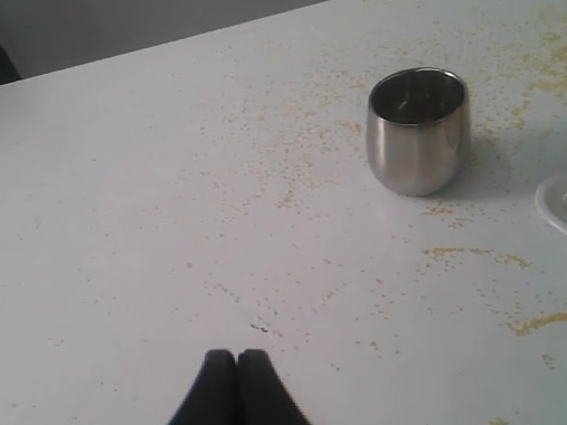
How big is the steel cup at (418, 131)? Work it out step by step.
True size ≈ 9.4 cm
Endpoints: (418, 67), (418, 196)
Size in the image = 196 - 67 = 129 px
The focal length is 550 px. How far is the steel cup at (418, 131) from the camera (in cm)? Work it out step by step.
Depth = focal length * true size / size in the image = 550 * 9.4 / 129 = 40.1 cm
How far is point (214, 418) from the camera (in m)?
0.09
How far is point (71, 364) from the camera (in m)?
0.41
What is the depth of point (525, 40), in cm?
52.4
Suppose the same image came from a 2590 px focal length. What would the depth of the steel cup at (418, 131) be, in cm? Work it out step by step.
Depth = focal length * true size / size in the image = 2590 * 9.4 / 129 = 188.7 cm
